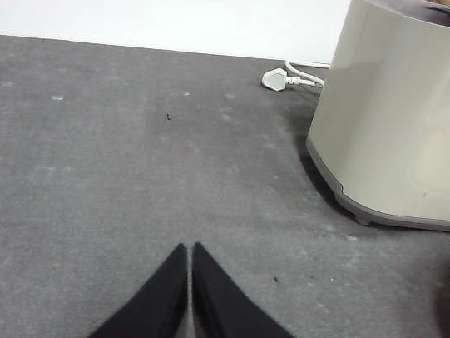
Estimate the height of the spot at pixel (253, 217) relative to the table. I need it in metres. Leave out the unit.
0.000
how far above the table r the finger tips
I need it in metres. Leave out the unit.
0.122
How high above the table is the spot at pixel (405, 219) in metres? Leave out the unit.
0.021
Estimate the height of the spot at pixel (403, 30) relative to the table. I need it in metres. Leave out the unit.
0.164
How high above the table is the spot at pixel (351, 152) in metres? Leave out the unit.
0.060
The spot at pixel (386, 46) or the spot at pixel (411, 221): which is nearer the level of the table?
spot at pixel (411, 221)
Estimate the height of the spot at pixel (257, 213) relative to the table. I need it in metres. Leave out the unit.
0.000
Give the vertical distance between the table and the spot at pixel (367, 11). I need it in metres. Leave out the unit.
0.165
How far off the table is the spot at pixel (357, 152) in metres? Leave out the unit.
0.064
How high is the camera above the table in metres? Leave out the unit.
0.213
